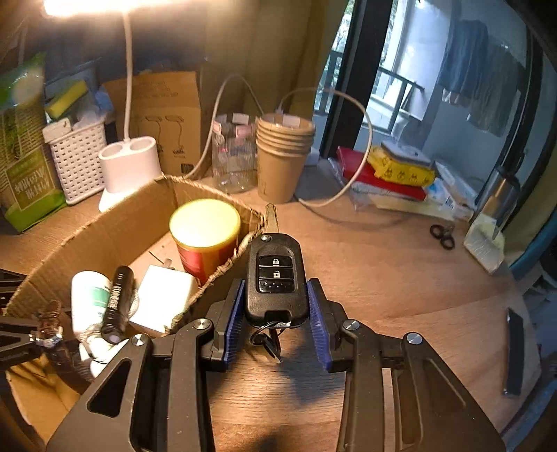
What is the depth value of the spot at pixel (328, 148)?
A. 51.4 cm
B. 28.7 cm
A
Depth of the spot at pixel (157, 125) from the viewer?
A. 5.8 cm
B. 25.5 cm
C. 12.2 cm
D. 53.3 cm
B
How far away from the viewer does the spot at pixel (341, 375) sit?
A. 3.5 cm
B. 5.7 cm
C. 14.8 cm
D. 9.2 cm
C
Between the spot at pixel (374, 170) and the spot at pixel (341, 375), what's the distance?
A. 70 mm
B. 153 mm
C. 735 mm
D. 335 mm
D
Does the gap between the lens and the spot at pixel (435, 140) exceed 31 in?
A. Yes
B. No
A
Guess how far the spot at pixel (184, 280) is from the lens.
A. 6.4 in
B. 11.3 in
A
